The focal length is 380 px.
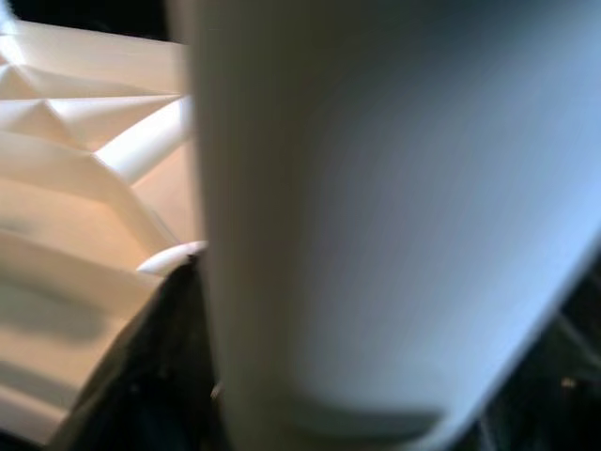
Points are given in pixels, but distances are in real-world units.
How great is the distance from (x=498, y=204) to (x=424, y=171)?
1.1 cm

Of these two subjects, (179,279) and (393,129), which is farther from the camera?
(179,279)

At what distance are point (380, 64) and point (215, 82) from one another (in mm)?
20

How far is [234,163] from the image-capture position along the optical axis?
0.05 meters

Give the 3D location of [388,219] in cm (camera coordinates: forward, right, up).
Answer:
(4.8, 1.1, 0.0)

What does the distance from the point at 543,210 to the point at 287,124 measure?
3.5 cm

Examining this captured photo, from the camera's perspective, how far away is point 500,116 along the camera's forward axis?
0.139 feet

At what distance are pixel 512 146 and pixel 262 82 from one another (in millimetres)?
30

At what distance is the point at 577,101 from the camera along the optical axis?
43 millimetres

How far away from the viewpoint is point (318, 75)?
0.136 ft

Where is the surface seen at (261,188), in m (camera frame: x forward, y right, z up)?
(0.050, -0.005, 0.004)

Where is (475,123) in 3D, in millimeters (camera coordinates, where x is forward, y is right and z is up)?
(42, 20, 11)

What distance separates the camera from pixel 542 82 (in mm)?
41

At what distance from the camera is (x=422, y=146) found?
0.04m

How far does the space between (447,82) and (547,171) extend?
0.02 metres

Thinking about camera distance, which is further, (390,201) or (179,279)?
(179,279)

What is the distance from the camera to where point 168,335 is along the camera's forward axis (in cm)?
6.2

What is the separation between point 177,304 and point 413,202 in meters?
0.04

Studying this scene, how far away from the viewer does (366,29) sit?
39 millimetres

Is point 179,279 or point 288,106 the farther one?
point 179,279

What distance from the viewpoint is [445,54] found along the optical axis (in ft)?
0.13
